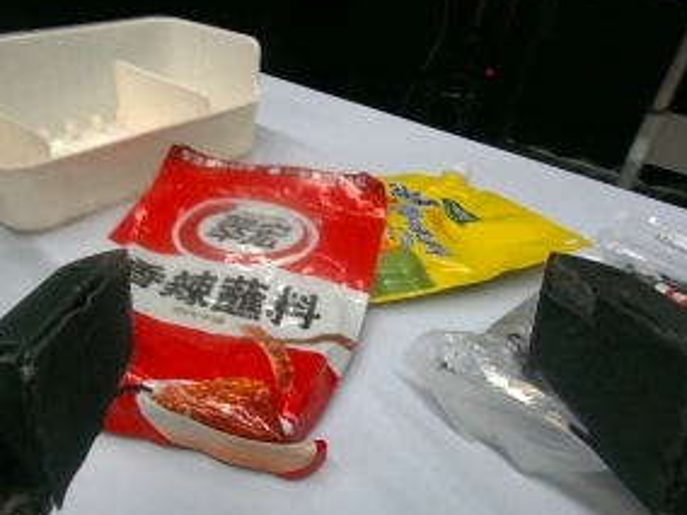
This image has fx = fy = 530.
Would pixel [610, 139] be more than 390 centimetres from the camera in this shot?
No

Can you measure pixel [676, 114] to pixel [388, 434]? Reply in plain English.
Pixel [676, 114] and pixel [388, 434] sit about 157.5 centimetres from each other.

Which lies at the greater depth: pixel [160, 163] or pixel [388, 434]? Reply in plain English.
Of the pair pixel [160, 163] and pixel [388, 434], the one farther out is pixel [160, 163].

is the camera less than 80 centimetres away from pixel [492, 153]
Yes

Does pixel [676, 114] or pixel [279, 482] sit farther from the camera? Reply in plain English.
Seen from the camera, of pixel [676, 114] and pixel [279, 482] the further one is pixel [676, 114].

